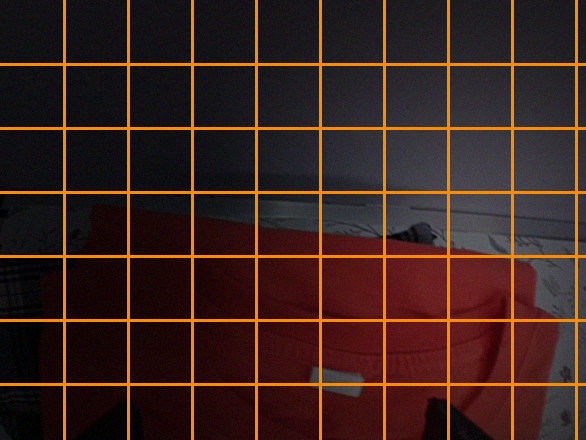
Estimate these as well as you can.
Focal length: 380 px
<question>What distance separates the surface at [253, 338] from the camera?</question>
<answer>186 mm</answer>
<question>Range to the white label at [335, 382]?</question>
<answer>180 mm</answer>
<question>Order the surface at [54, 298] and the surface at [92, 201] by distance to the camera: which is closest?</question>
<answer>the surface at [54, 298]</answer>
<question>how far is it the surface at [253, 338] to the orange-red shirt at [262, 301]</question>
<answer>20 mm</answer>
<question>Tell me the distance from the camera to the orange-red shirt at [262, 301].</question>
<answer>186 mm</answer>
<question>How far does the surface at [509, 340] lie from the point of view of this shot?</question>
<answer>177 mm</answer>
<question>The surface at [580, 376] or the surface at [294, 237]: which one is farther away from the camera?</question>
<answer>the surface at [580, 376]</answer>
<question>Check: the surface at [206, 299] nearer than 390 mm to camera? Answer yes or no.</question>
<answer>yes</answer>
